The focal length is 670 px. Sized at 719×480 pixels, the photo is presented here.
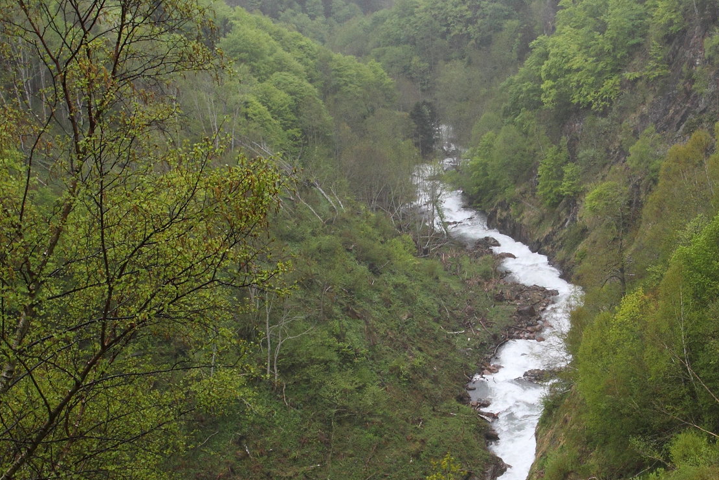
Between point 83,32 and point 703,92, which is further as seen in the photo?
point 703,92

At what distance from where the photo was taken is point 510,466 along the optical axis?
31.9 m

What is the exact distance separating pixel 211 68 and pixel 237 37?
178 feet

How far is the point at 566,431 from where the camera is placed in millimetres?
29906

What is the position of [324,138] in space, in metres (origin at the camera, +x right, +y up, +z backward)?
(-2.15, 7.72, -55.79)

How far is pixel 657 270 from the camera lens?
29.2 metres

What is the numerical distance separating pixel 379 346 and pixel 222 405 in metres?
29.2

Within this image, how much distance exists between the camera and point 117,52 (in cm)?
635

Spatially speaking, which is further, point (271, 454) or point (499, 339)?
point (499, 339)

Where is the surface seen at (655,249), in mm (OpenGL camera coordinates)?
(15684, -468, -33253)

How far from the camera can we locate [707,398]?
23336 millimetres

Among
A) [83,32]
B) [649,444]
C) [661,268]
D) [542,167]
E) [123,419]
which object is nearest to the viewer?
[83,32]

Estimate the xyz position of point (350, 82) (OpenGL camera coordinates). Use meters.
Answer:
(-0.10, 15.14, -69.44)

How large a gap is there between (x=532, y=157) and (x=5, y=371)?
6405cm

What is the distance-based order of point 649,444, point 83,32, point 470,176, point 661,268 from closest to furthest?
1. point 83,32
2. point 649,444
3. point 661,268
4. point 470,176

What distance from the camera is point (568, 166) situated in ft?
187

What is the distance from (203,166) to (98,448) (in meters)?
3.41

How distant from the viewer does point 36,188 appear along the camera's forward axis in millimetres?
8502

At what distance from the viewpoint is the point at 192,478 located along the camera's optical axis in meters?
28.4

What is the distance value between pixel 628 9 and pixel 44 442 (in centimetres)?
6461

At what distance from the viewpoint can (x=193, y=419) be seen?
3019cm

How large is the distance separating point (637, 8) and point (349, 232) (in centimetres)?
3661

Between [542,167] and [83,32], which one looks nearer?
[83,32]
